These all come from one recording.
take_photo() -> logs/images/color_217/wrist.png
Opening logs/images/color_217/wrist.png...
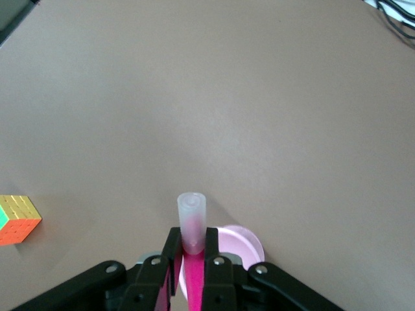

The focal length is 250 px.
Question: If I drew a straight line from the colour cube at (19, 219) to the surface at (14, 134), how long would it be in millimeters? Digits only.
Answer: 187

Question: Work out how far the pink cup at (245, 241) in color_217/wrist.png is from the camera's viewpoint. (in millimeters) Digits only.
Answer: 241

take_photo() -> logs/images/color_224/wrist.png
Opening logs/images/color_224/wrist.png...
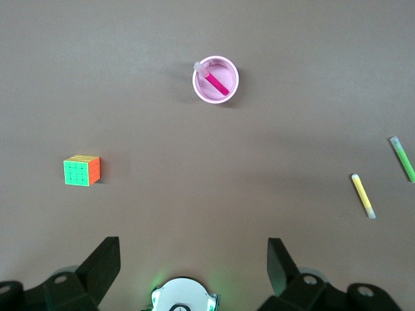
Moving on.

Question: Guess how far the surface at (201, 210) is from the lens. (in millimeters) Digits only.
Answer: 656

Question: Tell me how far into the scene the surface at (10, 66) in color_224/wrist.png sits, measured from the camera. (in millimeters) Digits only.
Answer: 586

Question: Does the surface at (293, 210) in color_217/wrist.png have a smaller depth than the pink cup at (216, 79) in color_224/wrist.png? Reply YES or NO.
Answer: YES

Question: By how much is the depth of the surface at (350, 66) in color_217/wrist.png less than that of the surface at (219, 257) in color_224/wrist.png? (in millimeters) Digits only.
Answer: 349

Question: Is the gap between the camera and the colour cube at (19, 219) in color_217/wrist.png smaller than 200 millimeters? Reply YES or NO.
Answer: NO

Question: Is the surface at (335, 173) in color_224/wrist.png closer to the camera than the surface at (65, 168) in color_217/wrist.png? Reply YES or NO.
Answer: NO

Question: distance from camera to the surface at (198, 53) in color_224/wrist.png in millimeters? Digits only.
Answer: 558

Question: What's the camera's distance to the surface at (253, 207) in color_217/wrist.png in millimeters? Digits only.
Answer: 339

